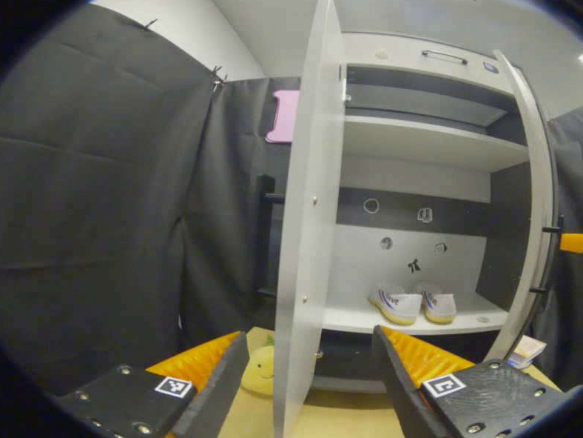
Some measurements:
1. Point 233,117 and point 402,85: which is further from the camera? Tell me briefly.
Of point 233,117 and point 402,85, the one sitting further away is point 233,117.
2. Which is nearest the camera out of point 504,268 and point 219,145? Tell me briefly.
In the comparison between point 504,268 and point 219,145, the closer to the camera is point 504,268.
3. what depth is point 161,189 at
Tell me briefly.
The depth of point 161,189 is 92.8cm.
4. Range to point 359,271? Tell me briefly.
Looking through the camera, point 359,271 is about 71.0cm away.
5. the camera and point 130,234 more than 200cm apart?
No
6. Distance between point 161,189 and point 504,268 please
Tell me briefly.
The 3D distance between point 161,189 and point 504,268 comes to 130.6cm.
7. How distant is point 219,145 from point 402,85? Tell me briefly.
Measured point to point, point 402,85 and point 219,145 are 88.5cm apart.
